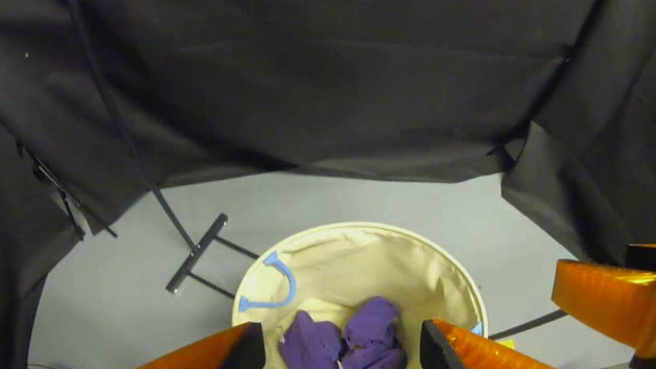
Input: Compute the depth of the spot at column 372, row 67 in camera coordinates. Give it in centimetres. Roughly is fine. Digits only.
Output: 71
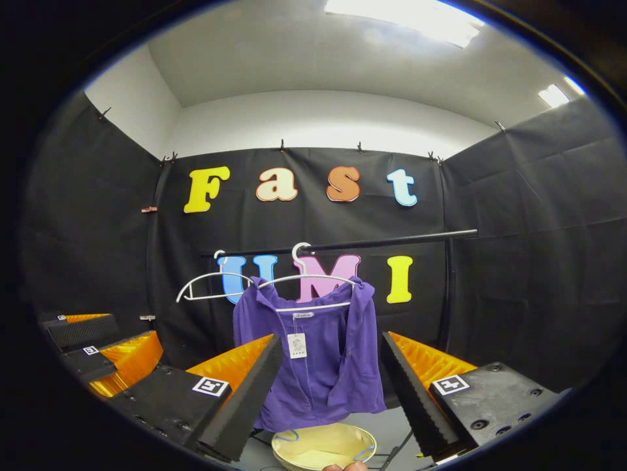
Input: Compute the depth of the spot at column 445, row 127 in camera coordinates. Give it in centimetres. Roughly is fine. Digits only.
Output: 174
